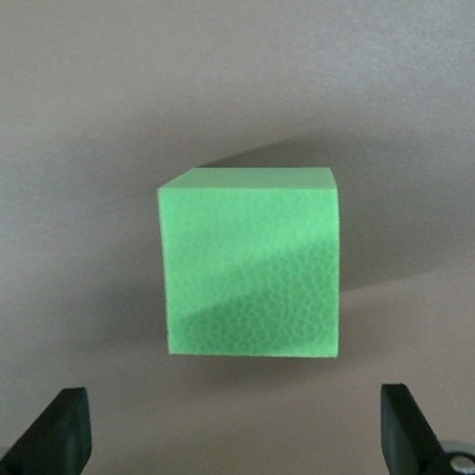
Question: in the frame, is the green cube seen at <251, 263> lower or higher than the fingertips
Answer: Higher.

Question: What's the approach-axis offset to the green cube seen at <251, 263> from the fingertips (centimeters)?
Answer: Roughly 0.9 cm.

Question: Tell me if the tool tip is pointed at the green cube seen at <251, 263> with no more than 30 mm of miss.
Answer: No.

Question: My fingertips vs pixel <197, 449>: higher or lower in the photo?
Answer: Higher.

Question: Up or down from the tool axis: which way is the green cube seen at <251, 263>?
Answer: Up.

